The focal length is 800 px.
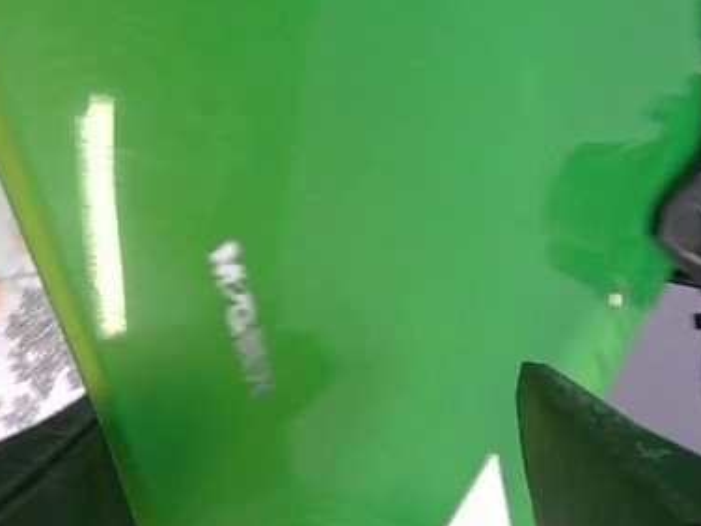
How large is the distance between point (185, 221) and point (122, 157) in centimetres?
1.4

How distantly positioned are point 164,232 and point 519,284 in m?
0.122

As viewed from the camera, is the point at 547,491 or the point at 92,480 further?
the point at 547,491

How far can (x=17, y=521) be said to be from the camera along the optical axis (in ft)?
0.259

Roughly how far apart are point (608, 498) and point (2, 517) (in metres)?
0.066

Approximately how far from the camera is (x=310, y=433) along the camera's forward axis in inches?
5.62

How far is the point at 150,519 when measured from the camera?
115 millimetres

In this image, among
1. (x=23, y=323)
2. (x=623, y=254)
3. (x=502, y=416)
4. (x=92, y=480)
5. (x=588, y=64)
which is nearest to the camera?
(x=92, y=480)

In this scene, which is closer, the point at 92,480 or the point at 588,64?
the point at 92,480

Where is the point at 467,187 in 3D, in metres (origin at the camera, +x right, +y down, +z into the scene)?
(0.026, -0.017, 0.182)

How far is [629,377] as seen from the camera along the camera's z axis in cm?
85.9

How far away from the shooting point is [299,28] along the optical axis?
0.130 meters

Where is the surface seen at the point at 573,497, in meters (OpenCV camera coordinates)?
(0.031, 0.032, 0.109)

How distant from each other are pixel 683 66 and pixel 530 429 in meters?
0.245

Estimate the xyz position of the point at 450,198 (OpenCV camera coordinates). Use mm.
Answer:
(22, -14, 176)

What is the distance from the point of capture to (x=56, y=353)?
423mm

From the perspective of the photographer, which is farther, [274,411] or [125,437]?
[274,411]

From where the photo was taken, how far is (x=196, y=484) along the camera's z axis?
0.396ft

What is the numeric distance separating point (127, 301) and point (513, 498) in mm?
151

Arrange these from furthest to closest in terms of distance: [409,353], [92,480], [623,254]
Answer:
[623,254], [409,353], [92,480]

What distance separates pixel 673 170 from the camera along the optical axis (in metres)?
0.331

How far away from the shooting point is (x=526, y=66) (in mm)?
202

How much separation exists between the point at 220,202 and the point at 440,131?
6.6 cm
